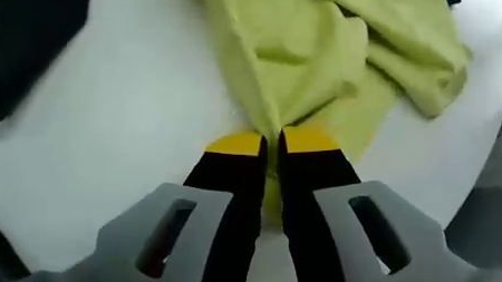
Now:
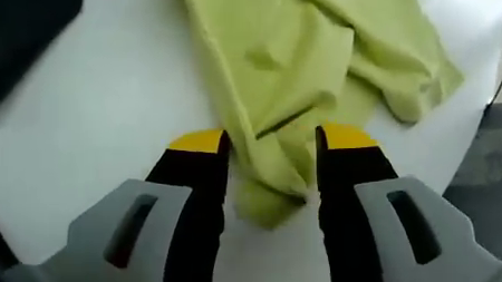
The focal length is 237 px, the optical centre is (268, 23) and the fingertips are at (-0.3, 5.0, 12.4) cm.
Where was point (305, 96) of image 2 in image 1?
[326, 89]
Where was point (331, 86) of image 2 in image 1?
[352, 80]
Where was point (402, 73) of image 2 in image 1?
[422, 66]
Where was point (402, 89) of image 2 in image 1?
[422, 83]
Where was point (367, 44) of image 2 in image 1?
[387, 39]
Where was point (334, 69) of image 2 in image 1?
[353, 66]
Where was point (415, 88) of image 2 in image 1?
[435, 82]
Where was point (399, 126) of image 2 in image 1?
[422, 119]
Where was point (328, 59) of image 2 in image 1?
[347, 56]
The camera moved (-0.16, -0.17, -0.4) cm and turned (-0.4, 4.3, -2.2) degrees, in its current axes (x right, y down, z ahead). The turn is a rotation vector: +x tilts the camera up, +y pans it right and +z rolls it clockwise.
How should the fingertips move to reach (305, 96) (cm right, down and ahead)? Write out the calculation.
Match in image 1: (326, 89)
Lens distortion: small
Corrected for the turn = (326, 89) rotated by (0.4, -4.3, 2.2) degrees = (305, 88)
Parallax in y = 88 − 96 = -8 px, too small to triangulate
Estimated depth ≈ 14.6 cm
Right of the camera ≈ 2.3 cm
Down from the camera ≈ 4.7 cm
From the fingertips = (right, down, depth) − fingertips = (2.3, 4.7, 14.6) − (-0.3, 5.0, 12.4) = (2.6, -0.3, 2.2) cm
If I closed now, would that point be between the fingertips? no
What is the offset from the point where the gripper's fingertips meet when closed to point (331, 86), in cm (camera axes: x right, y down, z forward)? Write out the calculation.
Match in image 1: (352, 80)
Lens distortion: small
Corrected for the turn = (352, 80) rotated by (0.4, -4.3, 2.2) degrees = (330, 80)
Parallax in y = 80 − 86 = -6 px, too small to triangulate
Estimated depth ≈ 15.3 cm
Right of the camera ≈ 4.3 cm
Down from the camera ≈ 4.3 cm
From the fingertips = (right, down, depth) − fingertips = (4.3, 4.3, 15.3) − (-0.3, 5.0, 12.4) = (4.6, -0.7, 2.9) cm
If I closed now, would that point be between the fingertips? no
